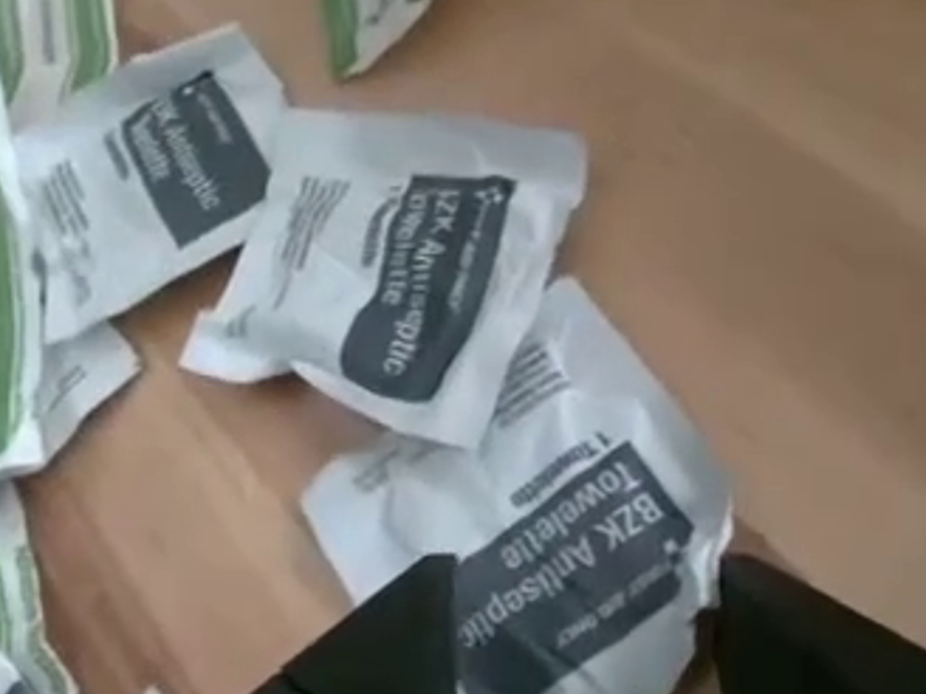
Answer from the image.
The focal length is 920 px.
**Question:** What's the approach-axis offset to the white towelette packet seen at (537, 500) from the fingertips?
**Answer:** 0.5 in

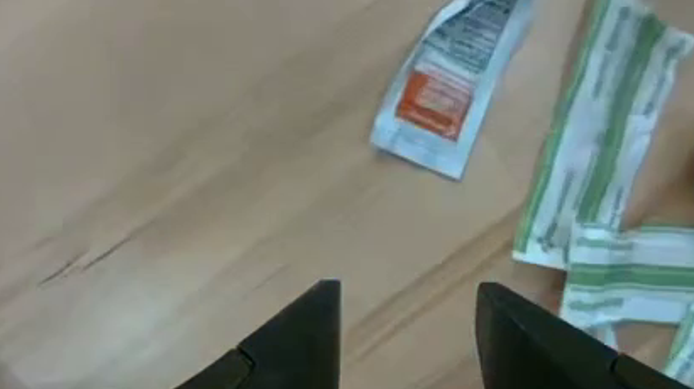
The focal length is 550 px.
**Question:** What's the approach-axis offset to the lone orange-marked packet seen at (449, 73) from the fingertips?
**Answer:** 2.8 in

